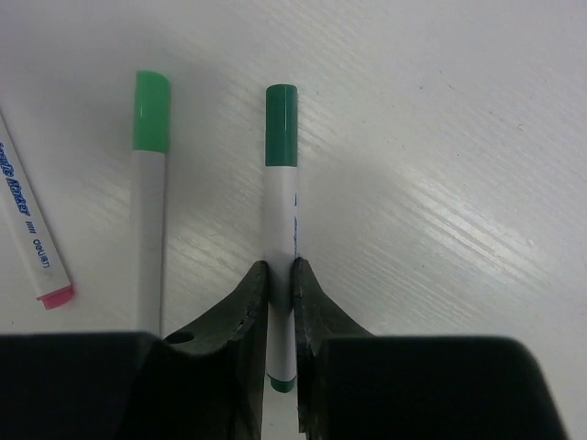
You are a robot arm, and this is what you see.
Measured in 3D, the distance from the spot at pixel [1, 149] to the spot at pixel [52, 104] is 2.8 cm.
Measured from the camera, the spot at pixel [8, 254] is 15.5 cm away.
Measured from the camera, the spot at pixel [1, 149] is 14.6 cm away.
By my estimate, the spot at pixel [133, 238] is 15.1 cm from the camera.
In this image, the depth of the spot at pixel [487, 198] is roughly 14.7 cm.
The spot at pixel [384, 42] is at a depth of 14.1 cm.
From the viewpoint of this photo, the spot at pixel [52, 104] is 14.7 cm away.
The camera depth at the spot at pixel [70, 296] is 15.5 cm.
